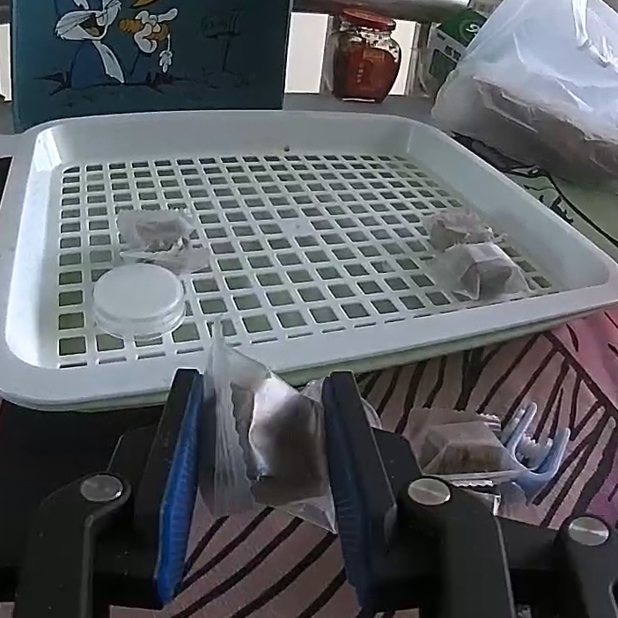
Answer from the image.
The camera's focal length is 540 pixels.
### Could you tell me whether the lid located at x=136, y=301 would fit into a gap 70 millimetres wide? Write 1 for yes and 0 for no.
1

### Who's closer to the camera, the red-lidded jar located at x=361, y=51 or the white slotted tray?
the white slotted tray

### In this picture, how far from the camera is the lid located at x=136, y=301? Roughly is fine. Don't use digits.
two hundred seventeen millimetres

